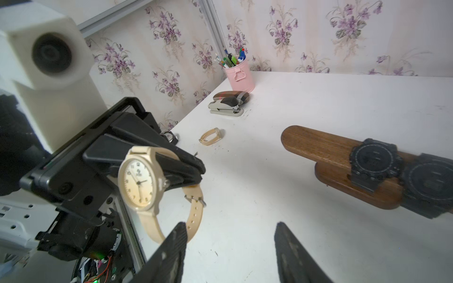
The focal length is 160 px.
Prompt: How far is the fingertip position from the watch near (376, 162)?
[A] 0.109 metres
[B] 0.052 metres
[C] 0.230 metres
[D] 0.483 metres
Response: [C]

